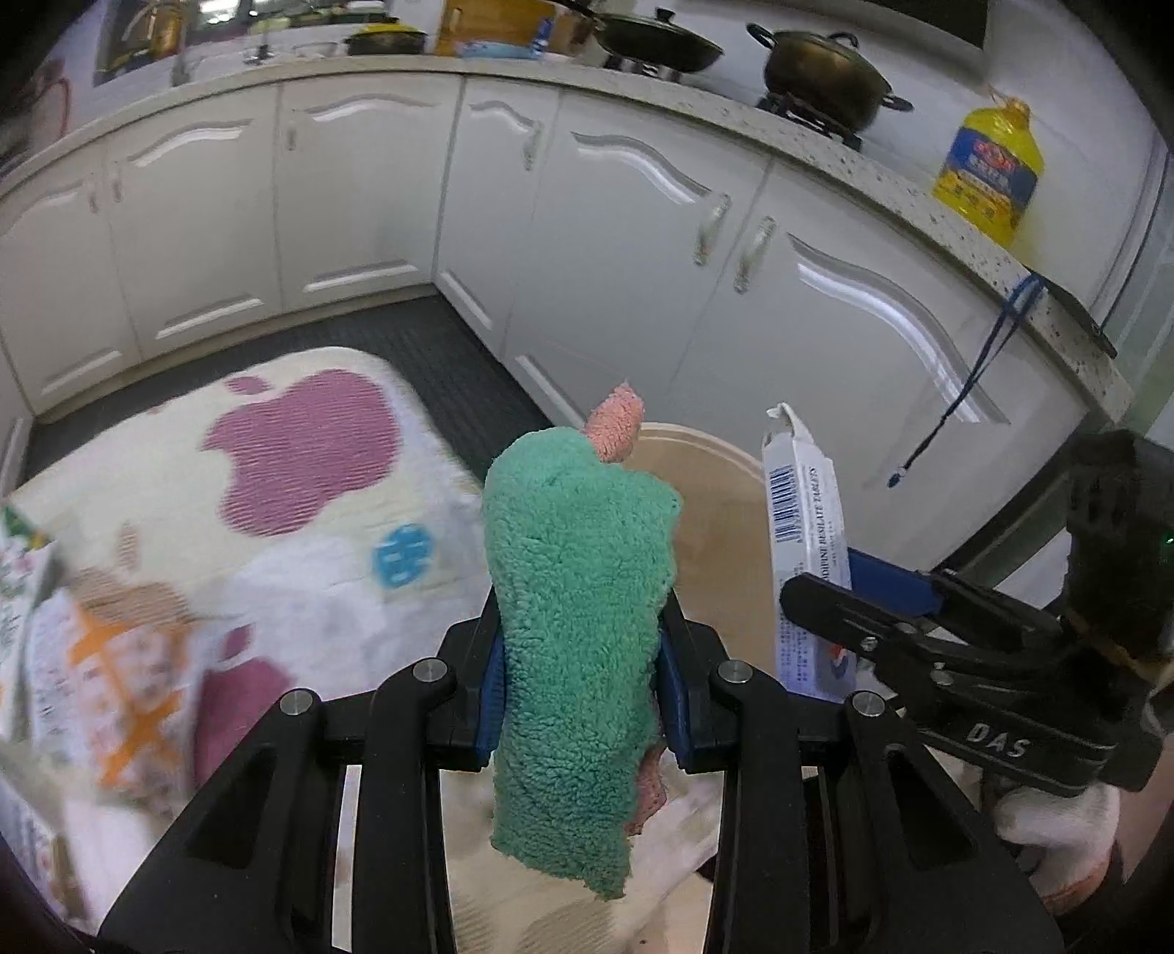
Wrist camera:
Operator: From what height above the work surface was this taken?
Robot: approx. 19.5cm
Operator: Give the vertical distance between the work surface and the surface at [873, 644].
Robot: approx. 10.0cm
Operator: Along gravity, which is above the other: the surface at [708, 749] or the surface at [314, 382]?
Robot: the surface at [708, 749]
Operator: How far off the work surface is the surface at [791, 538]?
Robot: approx. 8.4cm
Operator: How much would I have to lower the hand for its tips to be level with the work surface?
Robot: approx. 7.6cm
